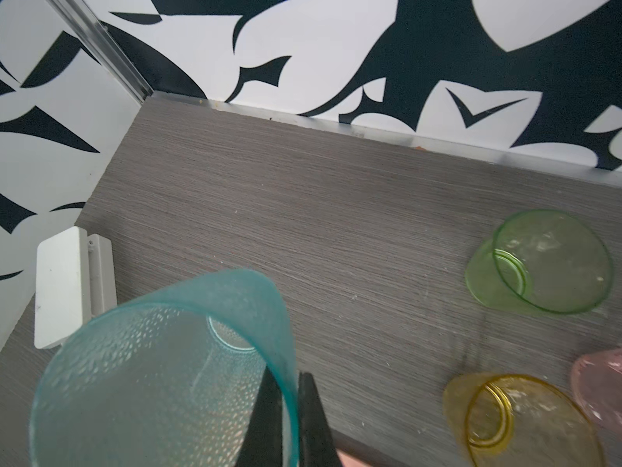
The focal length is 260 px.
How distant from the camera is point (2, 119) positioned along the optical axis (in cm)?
36.4

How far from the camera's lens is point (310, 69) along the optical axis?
0.368 metres

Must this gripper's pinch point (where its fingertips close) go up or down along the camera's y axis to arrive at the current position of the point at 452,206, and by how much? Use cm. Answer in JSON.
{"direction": "up", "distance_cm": 8.3}

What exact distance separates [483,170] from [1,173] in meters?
0.694

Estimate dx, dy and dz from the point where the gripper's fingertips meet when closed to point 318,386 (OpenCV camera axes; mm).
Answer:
(13, 112, 202)

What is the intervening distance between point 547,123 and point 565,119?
15mm

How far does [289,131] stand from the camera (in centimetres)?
41.4

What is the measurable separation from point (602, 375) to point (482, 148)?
0.269 metres

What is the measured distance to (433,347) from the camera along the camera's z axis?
0.292 meters

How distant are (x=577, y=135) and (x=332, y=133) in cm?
29.7

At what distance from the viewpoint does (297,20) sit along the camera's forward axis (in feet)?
1.037

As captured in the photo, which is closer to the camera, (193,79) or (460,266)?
(460,266)

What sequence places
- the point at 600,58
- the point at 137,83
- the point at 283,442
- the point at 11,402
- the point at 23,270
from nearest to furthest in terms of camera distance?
the point at 283,442 → the point at 600,58 → the point at 11,402 → the point at 23,270 → the point at 137,83

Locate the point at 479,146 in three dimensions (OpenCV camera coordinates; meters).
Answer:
(0.239, -0.116, 0.381)

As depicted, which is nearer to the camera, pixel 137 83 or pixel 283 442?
pixel 283 442

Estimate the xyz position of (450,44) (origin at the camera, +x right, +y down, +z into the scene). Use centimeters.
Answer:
(14.9, -18.9, 28.5)

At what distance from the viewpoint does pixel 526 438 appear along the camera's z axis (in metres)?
0.257

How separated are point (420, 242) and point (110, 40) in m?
0.593

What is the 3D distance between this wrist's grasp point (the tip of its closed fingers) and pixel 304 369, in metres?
0.231

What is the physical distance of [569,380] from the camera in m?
0.267

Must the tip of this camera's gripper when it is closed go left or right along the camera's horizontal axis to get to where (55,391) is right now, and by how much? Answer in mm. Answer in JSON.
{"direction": "left", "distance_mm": 78}

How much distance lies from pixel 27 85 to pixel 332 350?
57.1cm

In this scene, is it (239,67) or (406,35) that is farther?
(239,67)

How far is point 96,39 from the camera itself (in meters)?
0.426

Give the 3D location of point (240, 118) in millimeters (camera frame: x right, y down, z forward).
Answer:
(-120, -183, 439)

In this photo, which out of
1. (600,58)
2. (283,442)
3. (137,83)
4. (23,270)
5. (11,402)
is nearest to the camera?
(283,442)

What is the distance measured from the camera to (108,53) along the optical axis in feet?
1.464
